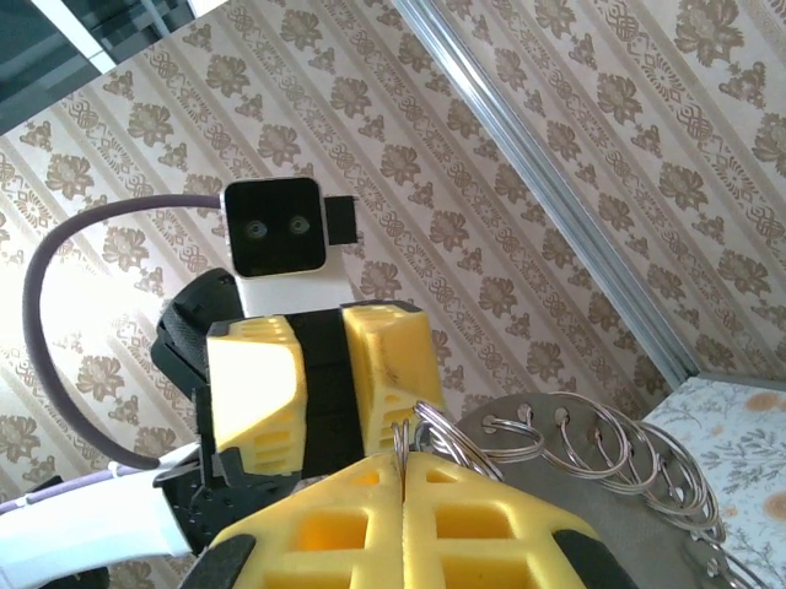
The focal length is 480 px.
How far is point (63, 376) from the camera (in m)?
0.70
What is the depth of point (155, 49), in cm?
73.5
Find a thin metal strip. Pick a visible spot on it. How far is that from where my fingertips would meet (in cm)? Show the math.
Where the fingertips would meet: pixel (402, 476), depth ≈ 9.3 cm
Thin metal strip: pixel (669, 355), depth ≈ 80.6 cm
Ahead = object depth - fingertip depth = 80.6 - 9.3 = 71.3 cm
Right of the fingertips ≈ 46.2 cm
Down from the fingertips ≈ 6.8 cm
Distance = √(ahead² + right² + down²) = √(71.3² + 46.2² + 6.8²) = 85.2 cm
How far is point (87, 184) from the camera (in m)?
0.71
